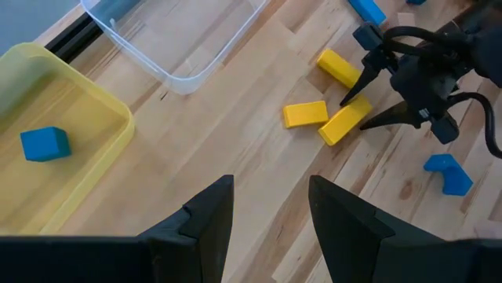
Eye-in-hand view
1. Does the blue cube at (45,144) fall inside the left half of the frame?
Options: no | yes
yes
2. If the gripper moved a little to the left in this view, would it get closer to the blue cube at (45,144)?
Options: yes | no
yes
